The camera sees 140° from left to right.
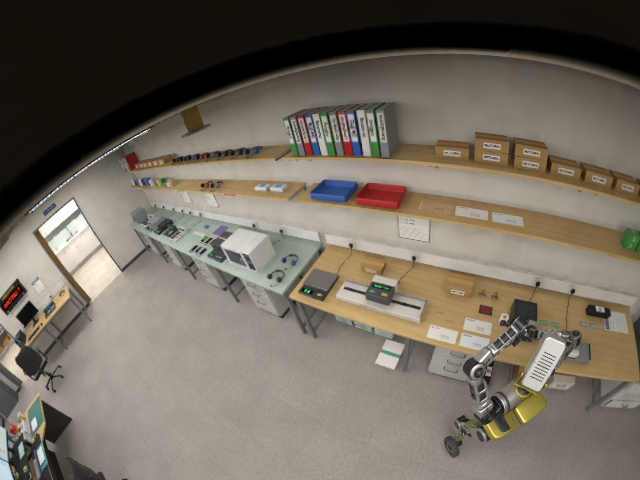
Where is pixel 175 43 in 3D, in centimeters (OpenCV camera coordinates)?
(-19.7, -26.8, 24.6)

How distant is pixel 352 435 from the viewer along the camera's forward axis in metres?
1.85

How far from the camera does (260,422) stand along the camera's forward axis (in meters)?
2.08

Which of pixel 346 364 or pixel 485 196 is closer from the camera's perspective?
pixel 485 196

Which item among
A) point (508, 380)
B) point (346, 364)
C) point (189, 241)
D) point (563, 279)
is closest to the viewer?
point (563, 279)

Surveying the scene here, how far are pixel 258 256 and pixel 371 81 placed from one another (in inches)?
74.39

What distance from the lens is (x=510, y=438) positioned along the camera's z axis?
1362 mm

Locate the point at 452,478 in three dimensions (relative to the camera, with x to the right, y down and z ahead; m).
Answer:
(1.077, 1.938, 1.291)

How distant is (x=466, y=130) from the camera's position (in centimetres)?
134.3

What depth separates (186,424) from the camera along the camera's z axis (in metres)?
2.10

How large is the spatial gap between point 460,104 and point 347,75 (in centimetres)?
76.0

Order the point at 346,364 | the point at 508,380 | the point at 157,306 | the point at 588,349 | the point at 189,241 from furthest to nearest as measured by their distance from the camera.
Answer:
the point at 157,306, the point at 189,241, the point at 346,364, the point at 508,380, the point at 588,349

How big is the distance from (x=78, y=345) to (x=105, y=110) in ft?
18.07

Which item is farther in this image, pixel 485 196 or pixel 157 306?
pixel 157 306

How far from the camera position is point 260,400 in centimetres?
227.6

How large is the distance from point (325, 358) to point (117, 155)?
18.635 feet

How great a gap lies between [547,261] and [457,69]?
5.068 ft

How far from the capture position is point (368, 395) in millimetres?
2127

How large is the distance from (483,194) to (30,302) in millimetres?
7106

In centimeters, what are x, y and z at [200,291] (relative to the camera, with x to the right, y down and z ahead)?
(-189.1, 81.5, 379.0)

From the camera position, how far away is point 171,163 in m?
3.04

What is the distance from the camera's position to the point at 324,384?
2.31 m

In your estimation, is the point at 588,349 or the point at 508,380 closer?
the point at 588,349
